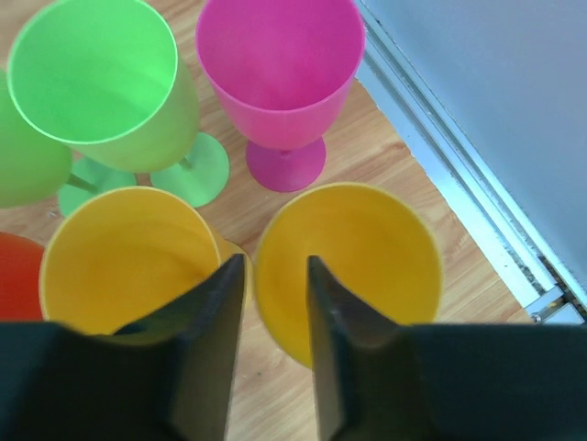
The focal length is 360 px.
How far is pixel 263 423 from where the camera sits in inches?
11.62

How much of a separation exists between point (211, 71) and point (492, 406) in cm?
19.0

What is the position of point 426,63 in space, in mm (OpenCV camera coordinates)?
(140, -158, 364)

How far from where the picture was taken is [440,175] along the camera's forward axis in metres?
0.34

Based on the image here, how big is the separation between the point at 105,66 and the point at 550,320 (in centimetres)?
41.2

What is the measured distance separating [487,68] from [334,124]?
0.14 m

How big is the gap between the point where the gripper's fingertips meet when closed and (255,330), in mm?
179

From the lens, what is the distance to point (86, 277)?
0.18m

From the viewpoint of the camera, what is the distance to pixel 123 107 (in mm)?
246

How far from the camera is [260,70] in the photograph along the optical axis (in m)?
0.23

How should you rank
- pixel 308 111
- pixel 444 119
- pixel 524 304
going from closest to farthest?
1. pixel 308 111
2. pixel 524 304
3. pixel 444 119

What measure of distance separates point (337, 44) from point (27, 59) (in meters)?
0.16

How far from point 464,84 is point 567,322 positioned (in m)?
0.24

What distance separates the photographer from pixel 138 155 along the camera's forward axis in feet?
0.62

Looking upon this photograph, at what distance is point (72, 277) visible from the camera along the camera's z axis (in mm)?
169

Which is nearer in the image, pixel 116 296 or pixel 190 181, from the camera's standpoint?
pixel 116 296

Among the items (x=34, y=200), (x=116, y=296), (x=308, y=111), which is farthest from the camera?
(x=34, y=200)

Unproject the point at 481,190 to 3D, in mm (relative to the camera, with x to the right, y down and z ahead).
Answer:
(187, -27, 348)

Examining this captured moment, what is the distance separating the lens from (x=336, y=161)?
33.6cm

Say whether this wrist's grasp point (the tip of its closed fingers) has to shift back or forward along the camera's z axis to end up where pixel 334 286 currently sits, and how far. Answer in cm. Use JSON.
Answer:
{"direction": "back", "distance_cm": 4.1}

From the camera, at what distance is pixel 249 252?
1.054 feet

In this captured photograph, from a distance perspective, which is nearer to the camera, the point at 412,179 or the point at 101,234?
the point at 101,234

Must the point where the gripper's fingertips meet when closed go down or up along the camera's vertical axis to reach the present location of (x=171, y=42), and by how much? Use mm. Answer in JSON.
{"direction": "up", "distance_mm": 111}

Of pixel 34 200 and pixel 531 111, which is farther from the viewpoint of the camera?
pixel 531 111

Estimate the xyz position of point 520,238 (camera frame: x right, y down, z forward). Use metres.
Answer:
(0.223, 0.020, 0.343)

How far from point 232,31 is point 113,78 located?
0.09 meters

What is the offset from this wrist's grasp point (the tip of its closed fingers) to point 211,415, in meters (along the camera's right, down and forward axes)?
(-0.011, 0.025, -0.070)
